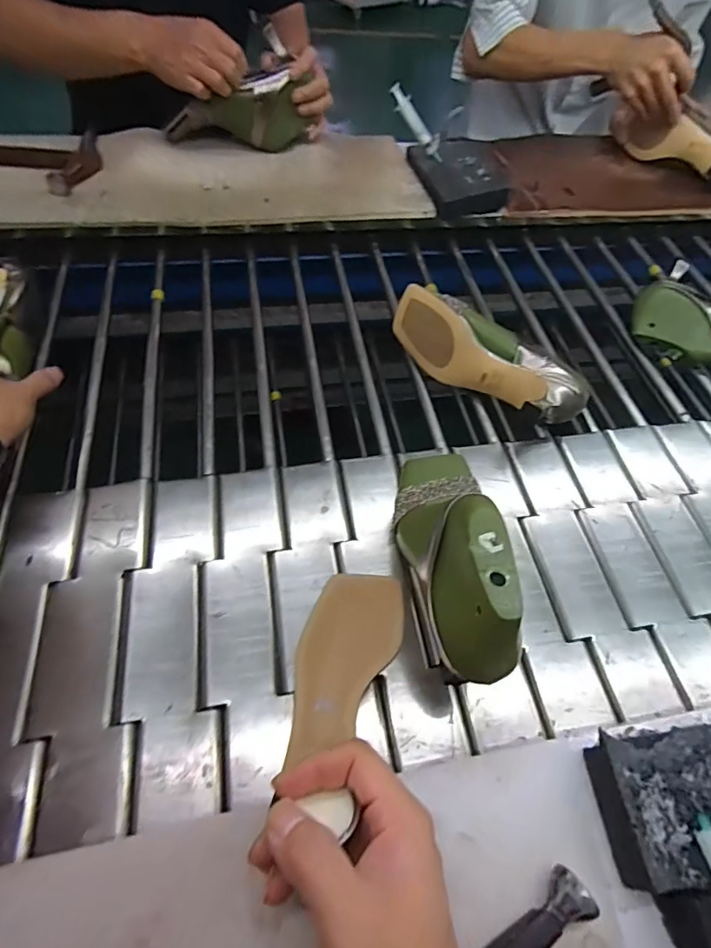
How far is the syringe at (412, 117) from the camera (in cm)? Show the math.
Opposite edges: (389, 89), (440, 157)
True size parallel to the image plane ≈ 12.6 cm
Apparent size = √((440 − 389)² + (157 − 89)²) = 85 px
Focal length ≈ 490 px
Depth = focal length × true size / apparent size = 490 × 12.6 / 85 = 72.6 cm
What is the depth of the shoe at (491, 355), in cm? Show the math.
Opposite edges: (399, 301), (582, 412)
True size parallel to the image plane ≈ 25.1 cm
Apparent size = √((582 − 399)² + (412 − 301)²) = 214 px
Depth = focal length × true size / apparent size = 490 × 25.1 / 214 = 57.5 cm
